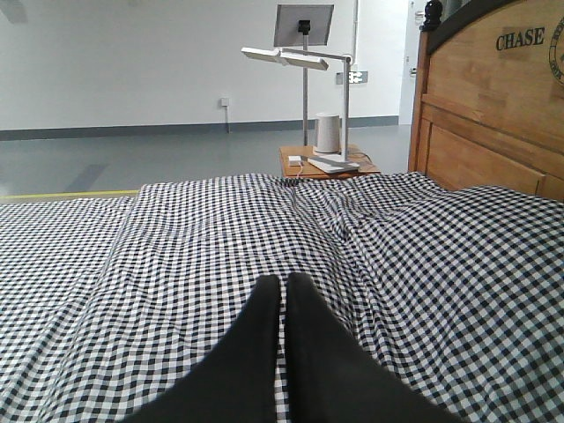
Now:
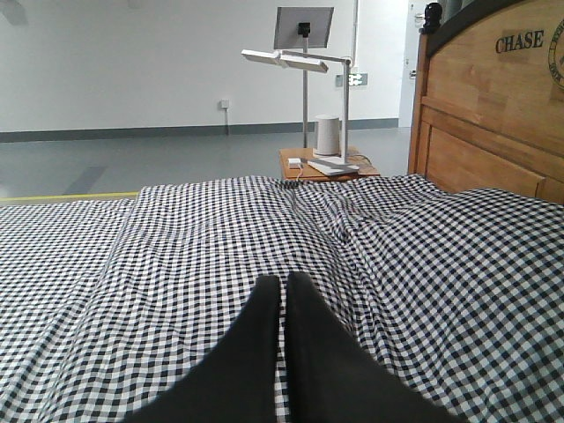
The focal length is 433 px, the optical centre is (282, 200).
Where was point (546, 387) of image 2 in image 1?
[546, 384]
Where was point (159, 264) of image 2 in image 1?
[160, 262]
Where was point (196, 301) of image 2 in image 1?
[197, 299]
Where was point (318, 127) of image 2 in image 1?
[318, 125]
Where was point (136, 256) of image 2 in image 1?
[136, 253]
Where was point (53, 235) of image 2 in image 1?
[53, 233]
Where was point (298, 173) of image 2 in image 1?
[298, 170]
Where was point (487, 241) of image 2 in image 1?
[488, 238]
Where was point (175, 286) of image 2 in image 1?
[176, 284]
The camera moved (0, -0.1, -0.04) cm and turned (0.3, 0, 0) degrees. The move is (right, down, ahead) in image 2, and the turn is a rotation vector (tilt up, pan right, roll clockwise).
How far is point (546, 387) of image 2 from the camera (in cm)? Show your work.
Match in image 1: (546, 384)
Lens distortion: small
Without the rotation = (546, 384) rotated by (-0.3, 0, 0) degrees = (547, 387)
Disparity in x = 547 - 546 = 1 px, too small to triangulate
Depth ~ 56.6 cm
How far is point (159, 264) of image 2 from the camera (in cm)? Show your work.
Match in image 1: (160, 262)
Lens distortion: small
Without the rotation = (160, 262) rotated by (-0.3, 0, 0) degrees = (160, 264)
Disparity in x = 160 - 159 = 1 px, too small to triangulate
Depth ~ 96.3 cm
